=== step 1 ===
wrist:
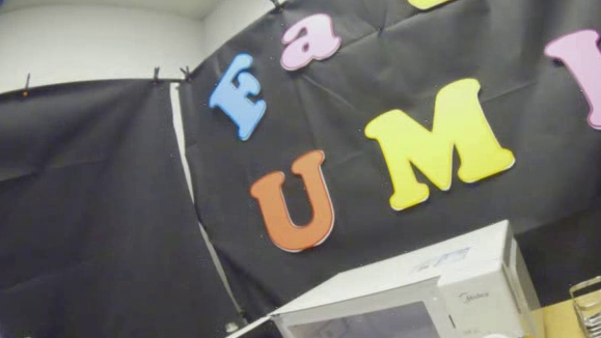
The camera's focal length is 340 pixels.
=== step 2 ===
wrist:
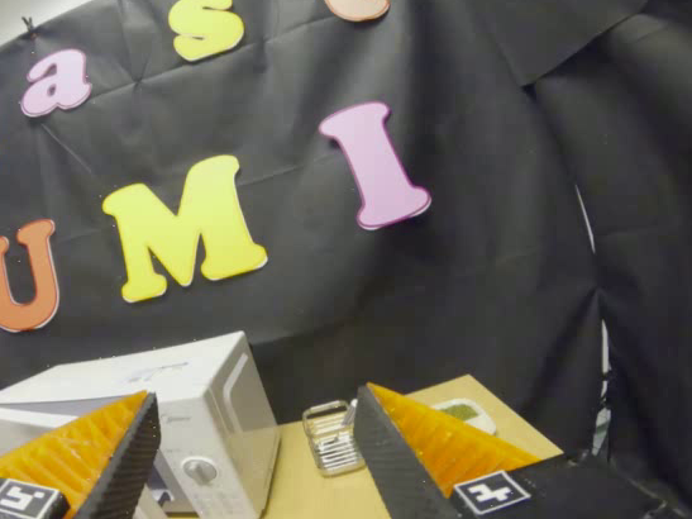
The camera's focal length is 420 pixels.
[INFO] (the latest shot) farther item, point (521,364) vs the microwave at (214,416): point (521,364)
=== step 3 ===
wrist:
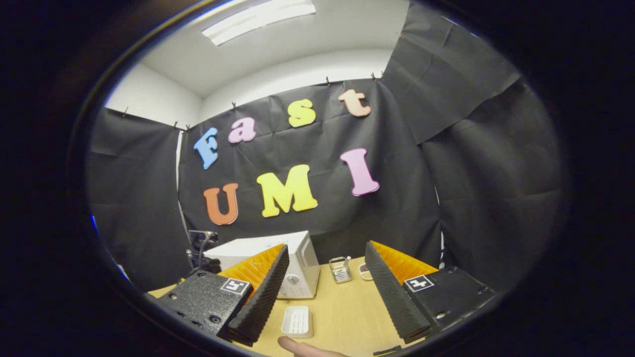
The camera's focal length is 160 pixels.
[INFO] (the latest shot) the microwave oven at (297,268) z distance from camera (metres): 0.429
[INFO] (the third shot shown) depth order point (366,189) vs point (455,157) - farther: point (366,189)
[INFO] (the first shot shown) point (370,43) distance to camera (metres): 0.984
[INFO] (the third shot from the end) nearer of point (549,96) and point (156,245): point (549,96)
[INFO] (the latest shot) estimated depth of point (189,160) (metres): 0.948
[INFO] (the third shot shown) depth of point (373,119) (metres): 0.933
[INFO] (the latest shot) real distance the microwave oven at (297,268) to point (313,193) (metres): 0.559
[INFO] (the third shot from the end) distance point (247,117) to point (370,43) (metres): 0.504
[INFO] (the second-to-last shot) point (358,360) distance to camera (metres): 0.850
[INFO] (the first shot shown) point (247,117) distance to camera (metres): 1.189
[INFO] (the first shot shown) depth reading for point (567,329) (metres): 0.380
